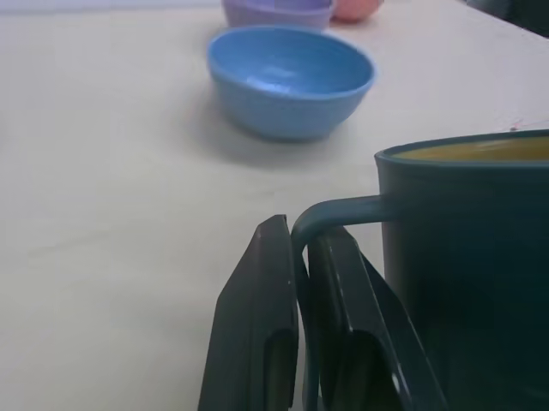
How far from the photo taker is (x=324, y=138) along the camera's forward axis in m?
0.297

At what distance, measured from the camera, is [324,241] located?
0.078 m

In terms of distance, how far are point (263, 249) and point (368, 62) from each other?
0.867 ft

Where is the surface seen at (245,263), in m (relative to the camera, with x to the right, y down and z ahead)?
(-0.006, 0.012, 0.073)

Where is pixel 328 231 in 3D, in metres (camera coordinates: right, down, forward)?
(0.013, 0.006, 0.081)

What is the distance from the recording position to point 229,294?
69 mm

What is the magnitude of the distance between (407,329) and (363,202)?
3.5 centimetres

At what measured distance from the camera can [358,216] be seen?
8.5 cm

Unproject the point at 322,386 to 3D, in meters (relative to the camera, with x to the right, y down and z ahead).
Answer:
(0.010, 0.037, 0.069)

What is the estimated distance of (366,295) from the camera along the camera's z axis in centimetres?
6.3

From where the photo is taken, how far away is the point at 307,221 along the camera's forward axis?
0.084 metres

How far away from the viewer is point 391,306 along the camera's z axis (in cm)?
6.6

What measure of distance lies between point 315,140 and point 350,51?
89mm

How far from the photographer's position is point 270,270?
0.212ft

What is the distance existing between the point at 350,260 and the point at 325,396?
28mm

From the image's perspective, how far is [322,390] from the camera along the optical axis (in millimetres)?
70
